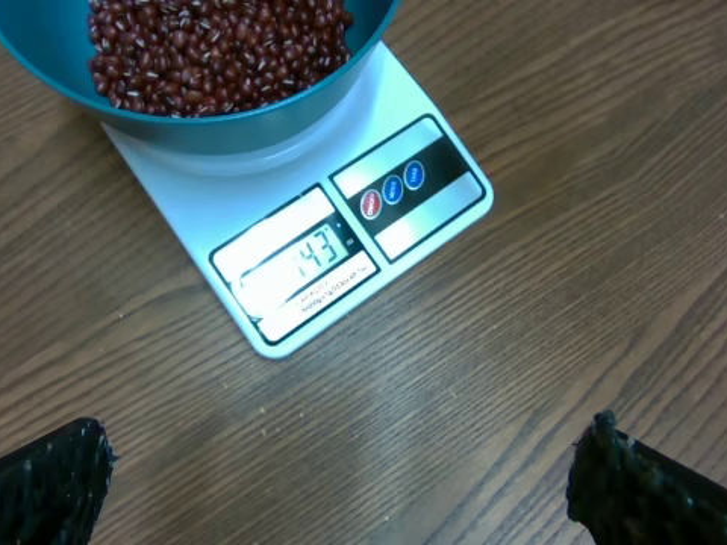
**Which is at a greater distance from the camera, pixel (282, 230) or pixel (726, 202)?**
Pixel (726, 202).

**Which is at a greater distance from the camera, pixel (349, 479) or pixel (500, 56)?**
Pixel (500, 56).

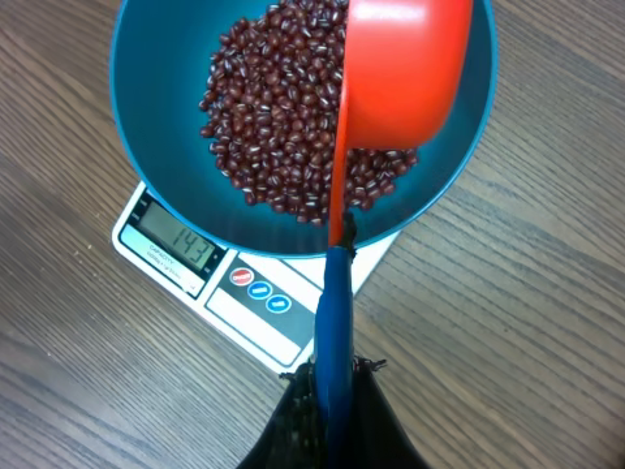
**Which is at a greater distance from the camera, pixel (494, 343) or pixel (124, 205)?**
Pixel (124, 205).

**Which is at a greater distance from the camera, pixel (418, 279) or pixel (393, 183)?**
Pixel (418, 279).

